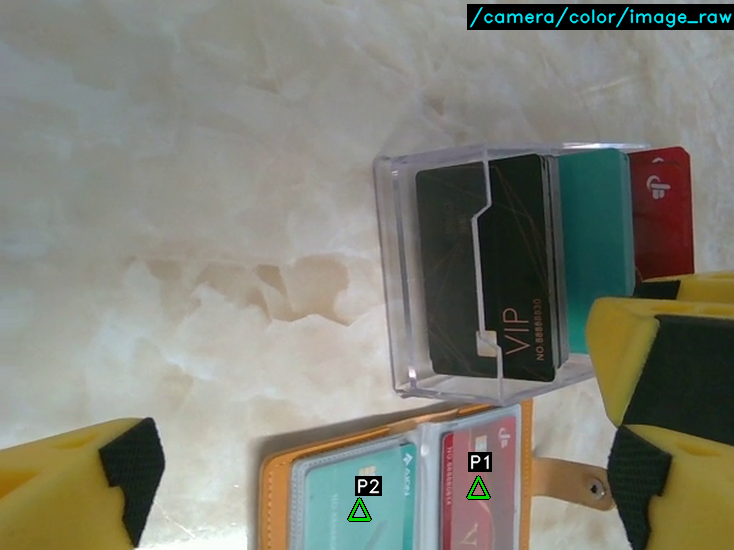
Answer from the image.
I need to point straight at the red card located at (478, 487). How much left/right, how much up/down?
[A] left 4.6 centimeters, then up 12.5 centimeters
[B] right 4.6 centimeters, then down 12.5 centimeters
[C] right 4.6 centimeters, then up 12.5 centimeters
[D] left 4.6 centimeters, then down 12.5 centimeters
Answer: [B] right 4.6 centimeters, then down 12.5 centimeters
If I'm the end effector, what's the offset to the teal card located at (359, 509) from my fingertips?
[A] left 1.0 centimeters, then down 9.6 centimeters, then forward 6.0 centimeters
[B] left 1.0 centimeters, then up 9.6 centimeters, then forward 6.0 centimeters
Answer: [A] left 1.0 centimeters, then down 9.6 centimeters, then forward 6.0 centimeters
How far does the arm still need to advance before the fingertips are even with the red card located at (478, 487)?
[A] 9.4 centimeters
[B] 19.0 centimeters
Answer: [A] 9.4 centimeters
